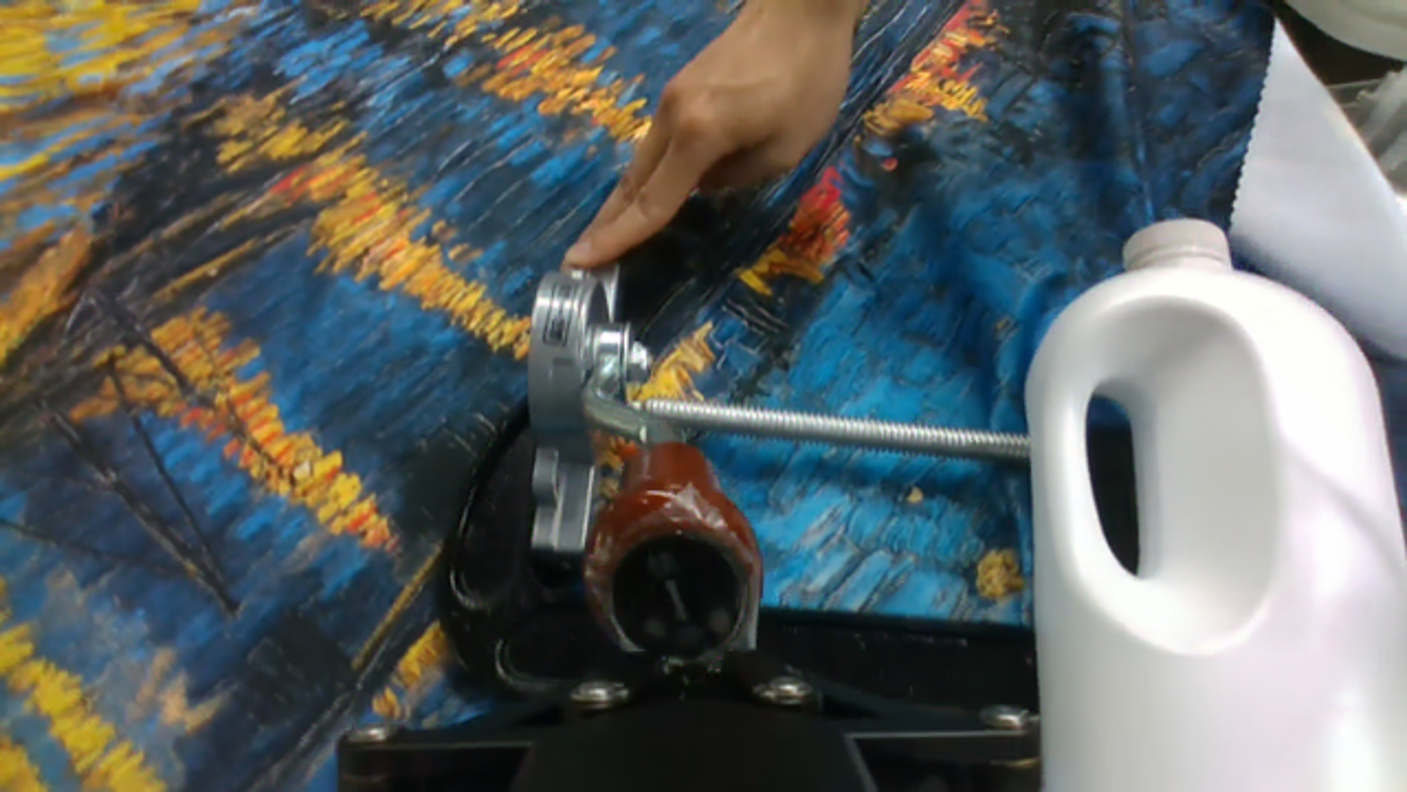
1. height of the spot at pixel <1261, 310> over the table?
11.5 centimetres
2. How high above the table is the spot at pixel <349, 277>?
0.0 centimetres
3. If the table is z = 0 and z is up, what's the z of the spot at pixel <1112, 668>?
8.3 centimetres
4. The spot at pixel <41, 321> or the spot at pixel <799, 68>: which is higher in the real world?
the spot at pixel <799, 68>
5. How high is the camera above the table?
41.8 centimetres
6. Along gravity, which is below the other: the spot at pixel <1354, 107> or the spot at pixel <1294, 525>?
the spot at pixel <1354, 107>
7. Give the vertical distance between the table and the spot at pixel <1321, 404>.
11.5 centimetres
